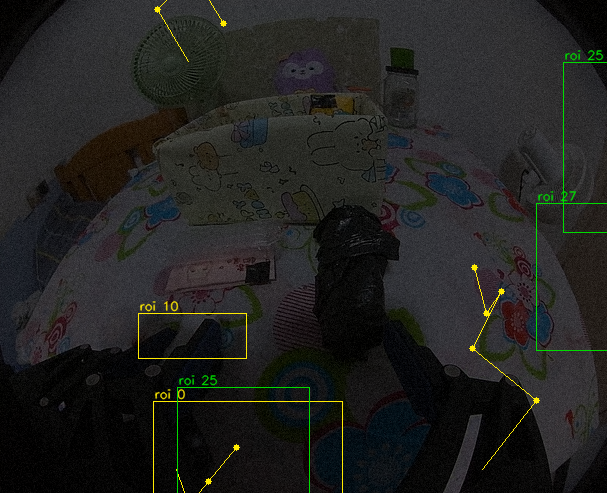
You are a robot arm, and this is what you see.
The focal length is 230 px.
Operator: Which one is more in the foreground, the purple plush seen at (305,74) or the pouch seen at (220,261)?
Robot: pouch
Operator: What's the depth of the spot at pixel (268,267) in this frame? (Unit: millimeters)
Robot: 173
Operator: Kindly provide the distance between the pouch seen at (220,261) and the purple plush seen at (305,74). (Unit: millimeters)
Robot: 455
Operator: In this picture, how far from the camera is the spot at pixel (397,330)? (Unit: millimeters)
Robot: 100
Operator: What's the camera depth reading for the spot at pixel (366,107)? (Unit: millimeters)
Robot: 185
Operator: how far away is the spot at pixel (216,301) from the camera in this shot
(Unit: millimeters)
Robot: 164
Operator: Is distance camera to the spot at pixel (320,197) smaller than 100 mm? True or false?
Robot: false
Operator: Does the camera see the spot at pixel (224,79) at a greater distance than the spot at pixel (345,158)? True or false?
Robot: true
